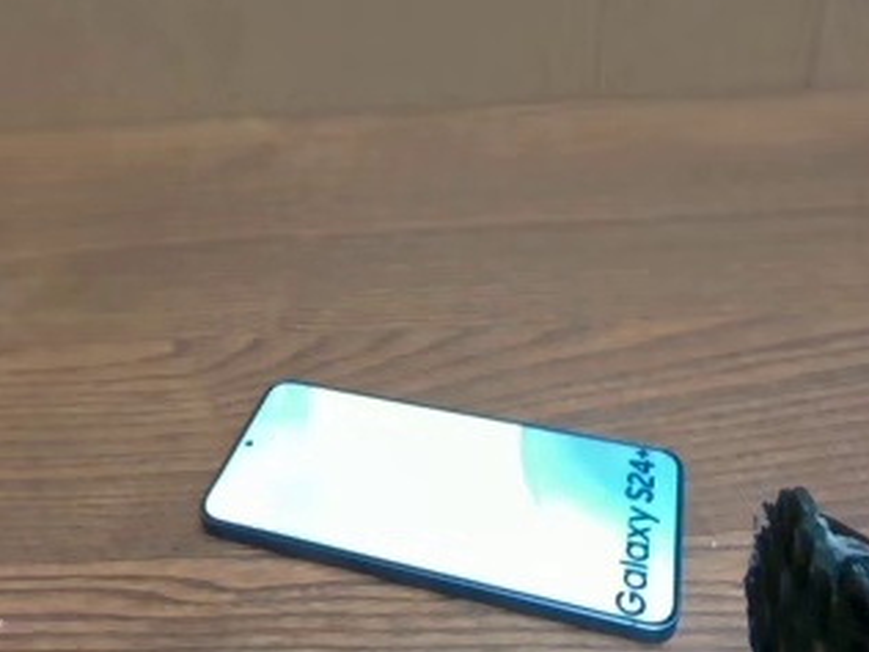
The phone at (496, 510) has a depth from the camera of 299 millimetres.
